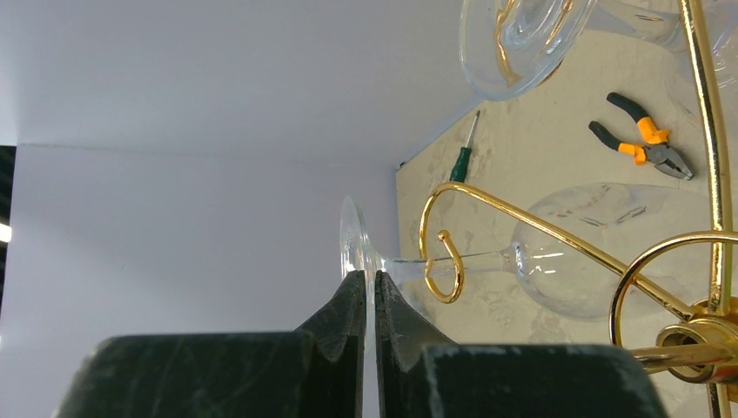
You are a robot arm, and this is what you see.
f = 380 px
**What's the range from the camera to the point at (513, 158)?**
0.632 m

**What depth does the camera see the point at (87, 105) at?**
0.698 m

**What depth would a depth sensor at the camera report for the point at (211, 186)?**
0.962 m

